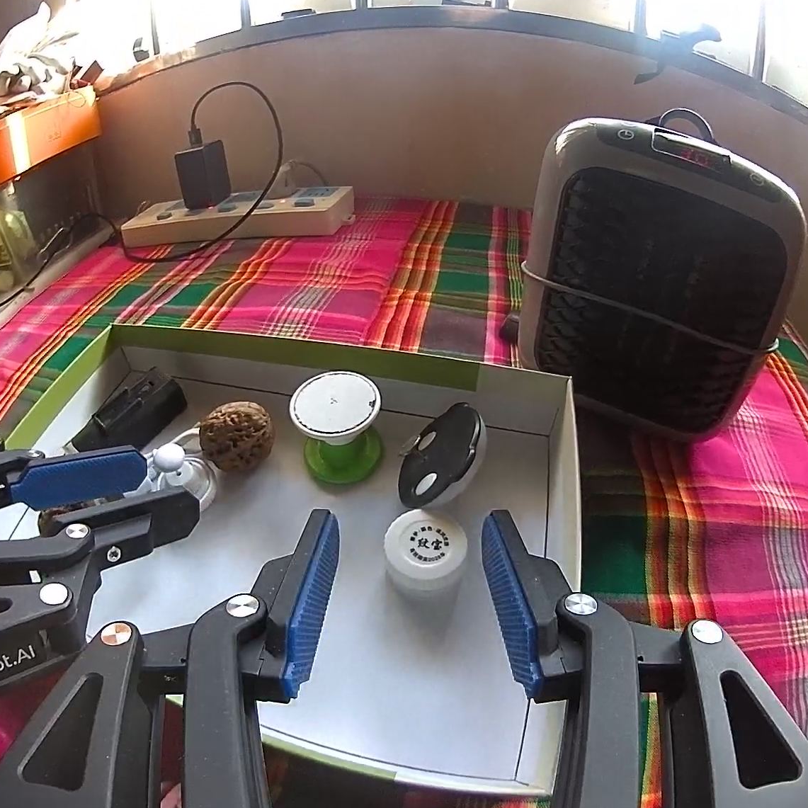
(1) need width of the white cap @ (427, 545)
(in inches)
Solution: 1.0 in
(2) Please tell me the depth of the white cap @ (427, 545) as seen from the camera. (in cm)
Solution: 13.2 cm
